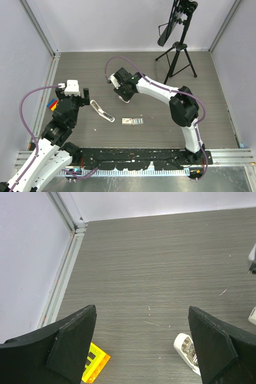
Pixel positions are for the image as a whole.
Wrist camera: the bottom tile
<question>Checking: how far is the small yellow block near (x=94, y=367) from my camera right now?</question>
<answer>33.8 cm</answer>
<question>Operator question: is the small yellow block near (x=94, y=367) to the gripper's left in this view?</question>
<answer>yes</answer>
